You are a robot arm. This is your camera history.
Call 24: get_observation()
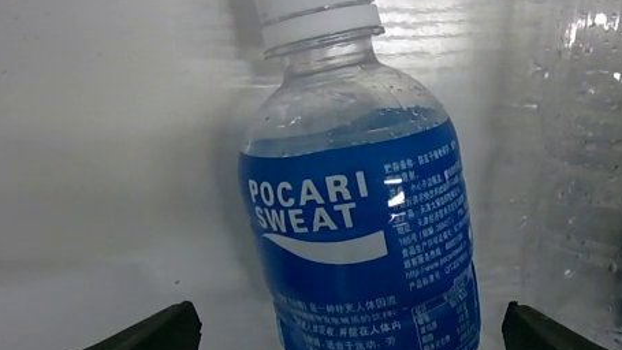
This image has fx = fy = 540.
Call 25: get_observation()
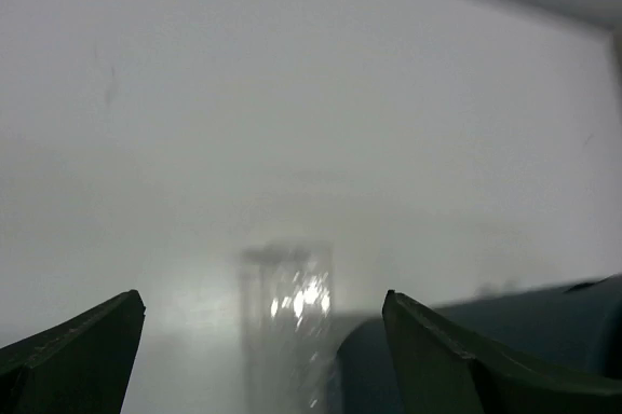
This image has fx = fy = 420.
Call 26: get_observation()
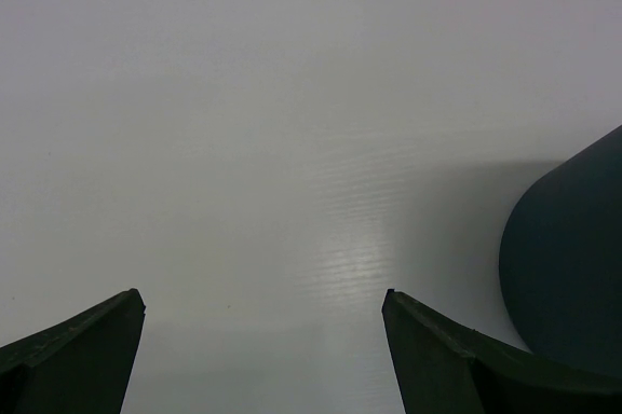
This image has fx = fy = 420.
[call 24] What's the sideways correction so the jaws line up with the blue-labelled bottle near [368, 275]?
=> right: 0.2 inches
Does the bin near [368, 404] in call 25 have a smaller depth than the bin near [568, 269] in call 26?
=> no
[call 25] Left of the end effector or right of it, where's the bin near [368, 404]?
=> right
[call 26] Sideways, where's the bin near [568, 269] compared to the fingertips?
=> right: 6.2 inches
